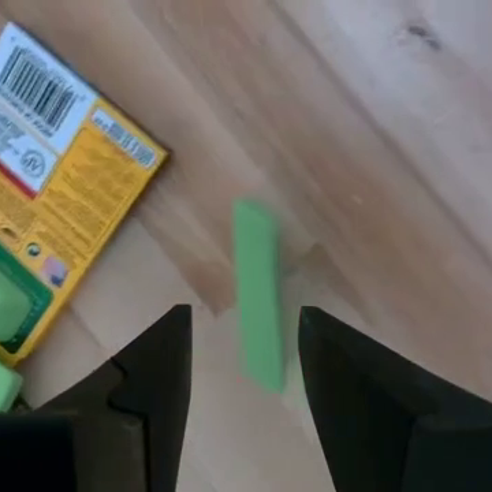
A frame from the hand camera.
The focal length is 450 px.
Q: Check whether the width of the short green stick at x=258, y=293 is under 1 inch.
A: Yes
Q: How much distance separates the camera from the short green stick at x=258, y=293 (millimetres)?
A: 141 millimetres or so.
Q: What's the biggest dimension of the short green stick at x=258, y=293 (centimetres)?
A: I'd say 6.0 centimetres.
